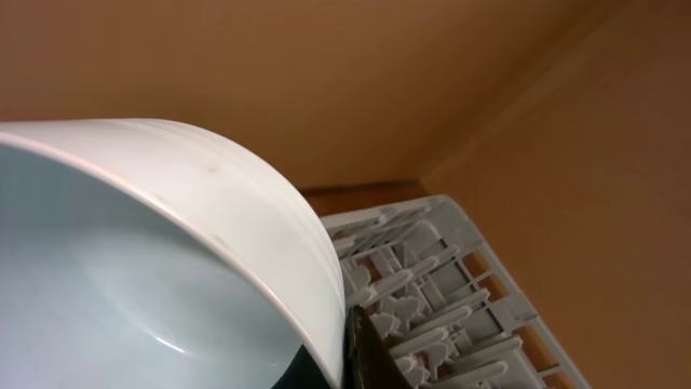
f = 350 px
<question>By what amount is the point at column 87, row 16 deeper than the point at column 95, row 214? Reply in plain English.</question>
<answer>Relative to the point at column 95, row 214, the point at column 87, row 16 is further back by 2.7 cm.</answer>
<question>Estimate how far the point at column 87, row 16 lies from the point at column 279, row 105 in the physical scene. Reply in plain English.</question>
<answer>distance from the point at column 279, row 105 to the point at column 87, row 16 is roughly 13.0 cm</answer>
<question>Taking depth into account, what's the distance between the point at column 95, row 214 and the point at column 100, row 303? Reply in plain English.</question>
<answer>The vector from the point at column 95, row 214 to the point at column 100, row 303 has a length of 3.3 cm.</answer>
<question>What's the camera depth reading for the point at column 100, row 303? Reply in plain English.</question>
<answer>Judging by eye, the point at column 100, row 303 is 12.3 cm from the camera.</answer>
